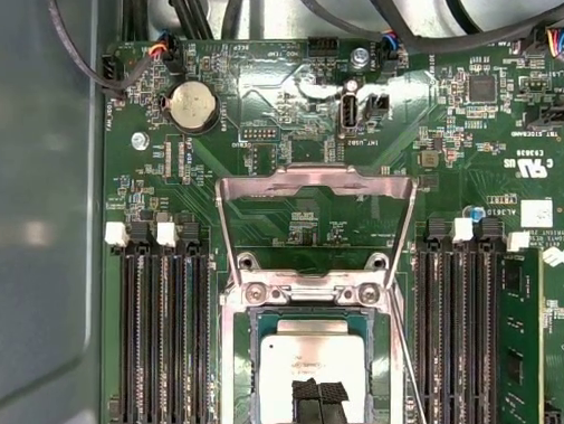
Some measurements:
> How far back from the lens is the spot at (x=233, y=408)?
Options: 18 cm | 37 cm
18 cm
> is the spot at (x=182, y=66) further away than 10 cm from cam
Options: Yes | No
Yes
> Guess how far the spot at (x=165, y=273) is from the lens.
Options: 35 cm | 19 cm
19 cm
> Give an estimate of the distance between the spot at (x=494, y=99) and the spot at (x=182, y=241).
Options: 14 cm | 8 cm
14 cm
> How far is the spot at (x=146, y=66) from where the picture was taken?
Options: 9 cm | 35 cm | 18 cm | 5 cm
18 cm
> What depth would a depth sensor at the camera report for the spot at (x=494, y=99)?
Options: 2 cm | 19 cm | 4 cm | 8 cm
19 cm
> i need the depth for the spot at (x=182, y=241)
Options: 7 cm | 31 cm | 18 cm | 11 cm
18 cm
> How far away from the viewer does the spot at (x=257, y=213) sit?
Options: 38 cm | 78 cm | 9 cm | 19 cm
19 cm
